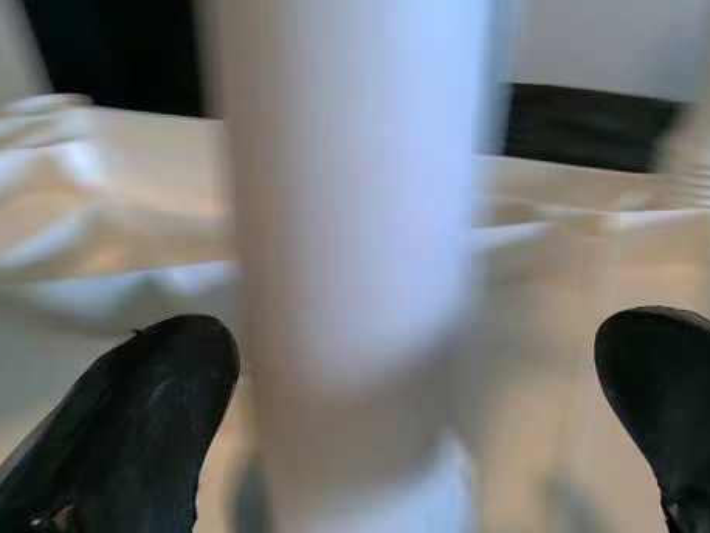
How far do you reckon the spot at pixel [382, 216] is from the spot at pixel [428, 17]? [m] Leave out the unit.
0.021
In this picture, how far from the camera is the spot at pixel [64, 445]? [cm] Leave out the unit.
6.1
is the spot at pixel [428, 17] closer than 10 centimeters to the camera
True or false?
True.
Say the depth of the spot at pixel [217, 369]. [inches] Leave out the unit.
3.0
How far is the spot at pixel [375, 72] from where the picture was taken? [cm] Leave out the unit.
6.5
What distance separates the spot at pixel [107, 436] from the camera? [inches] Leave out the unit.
2.5
